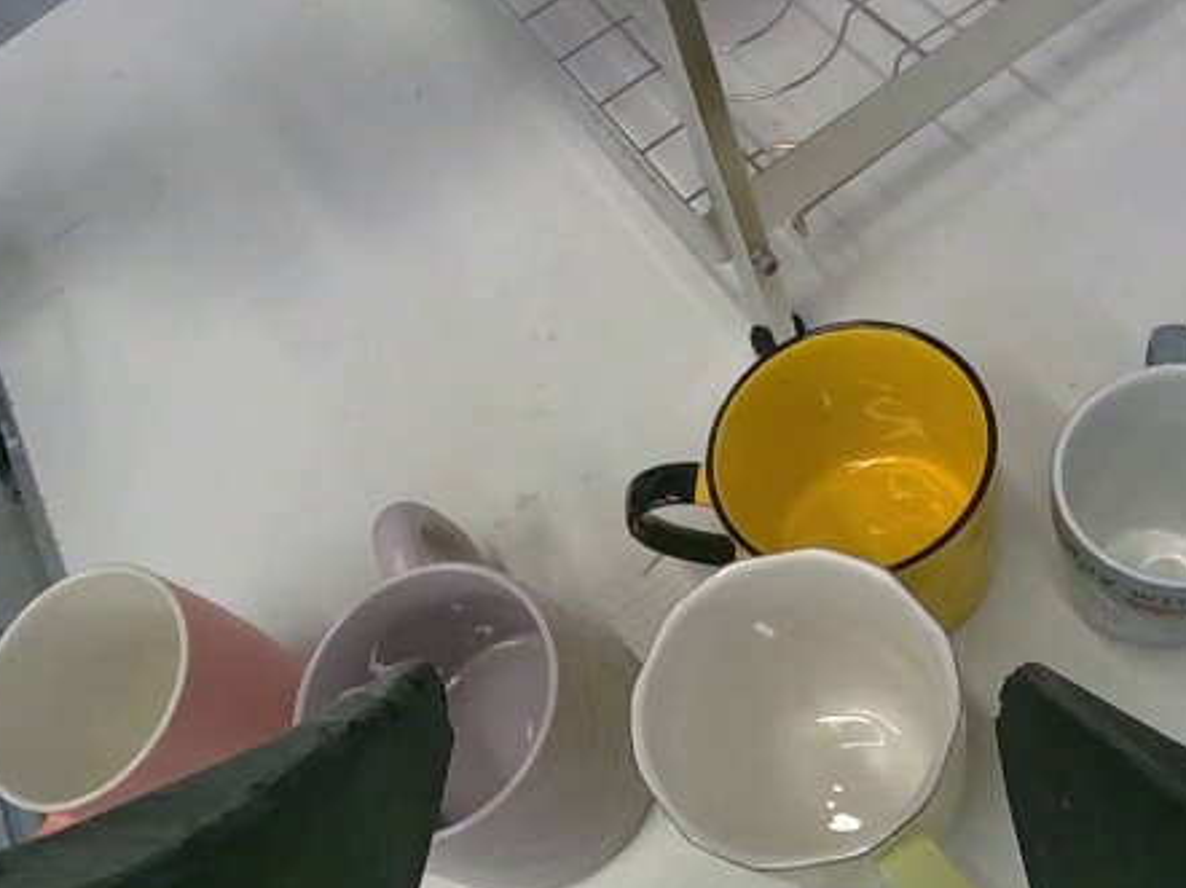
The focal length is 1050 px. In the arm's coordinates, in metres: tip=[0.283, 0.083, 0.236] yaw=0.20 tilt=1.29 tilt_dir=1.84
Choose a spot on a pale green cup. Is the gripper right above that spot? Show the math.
Pale green cup: pixel (798, 704)
Spot straight below the gripper: (898, 869)
Offset right in the picture: about -0.027 m
Offset up in the picture: about 0.051 m
Picture right, in the arm's axes = (cos(yaw), sin(yaw)) = (cos(0.20), sin(0.20)) = (0.980, 0.199)
Picture up, in the arm's axes = (-sin(yaw), cos(yaw)) = (-0.199, 0.980)
Move = offset right * picture right + offset up * picture up = -0.027 * (0.980, 0.199) + 0.051 * (-0.199, 0.980) = (-0.037, 0.045) m
Goal = tip + move = (0.283, 0.083) + (-0.037, 0.045) = (0.246, 0.128) m
Distance to move = sqrt((-0.037)^2 + 0.045^2) = 0.058 m
Lined up (within 0.02 m)? 0.058 >= 0.02, so no
